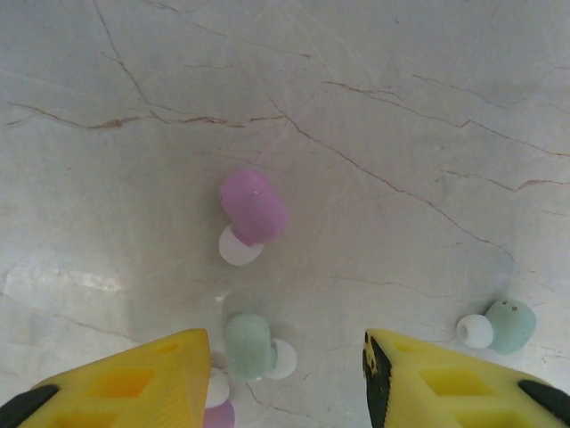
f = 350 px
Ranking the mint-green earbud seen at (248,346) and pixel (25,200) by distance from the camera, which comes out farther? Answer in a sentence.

Out of the mint-green earbud seen at (248,346) and pixel (25,200), the one further from the camera is the mint-green earbud seen at (248,346).

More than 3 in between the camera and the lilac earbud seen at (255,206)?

Yes

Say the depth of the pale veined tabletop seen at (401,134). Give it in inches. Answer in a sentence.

The pale veined tabletop seen at (401,134) has a depth from the camera of 4.3 in.

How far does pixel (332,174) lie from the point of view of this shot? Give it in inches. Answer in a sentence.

Pixel (332,174) lies at roughly 4.3 in from the camera.

